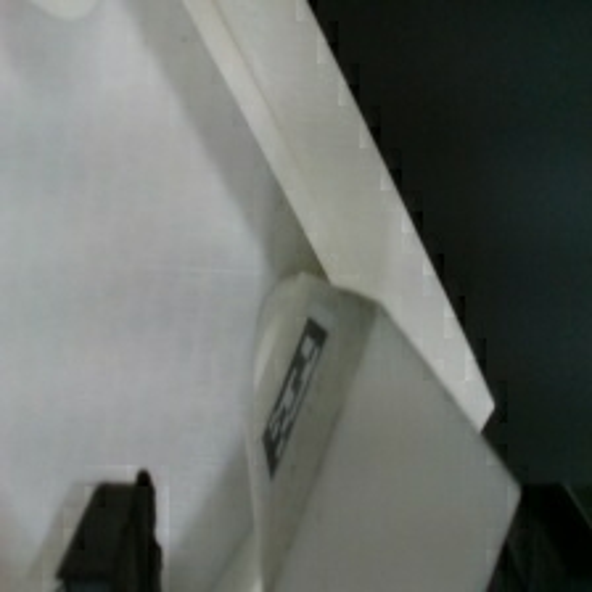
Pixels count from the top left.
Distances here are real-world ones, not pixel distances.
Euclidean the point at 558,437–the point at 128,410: 18.2 cm
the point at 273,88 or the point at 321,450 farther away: the point at 273,88
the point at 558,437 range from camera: 18.4 cm
